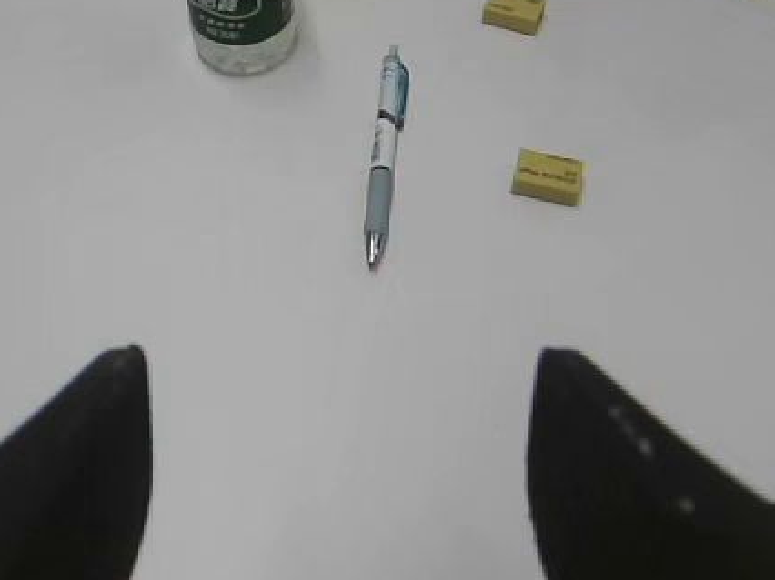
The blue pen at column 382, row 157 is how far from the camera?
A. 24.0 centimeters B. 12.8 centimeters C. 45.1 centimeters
C. 45.1 centimeters
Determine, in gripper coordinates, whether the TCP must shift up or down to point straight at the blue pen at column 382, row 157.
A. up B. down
B. down
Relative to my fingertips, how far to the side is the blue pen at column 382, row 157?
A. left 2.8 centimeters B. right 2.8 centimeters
B. right 2.8 centimeters
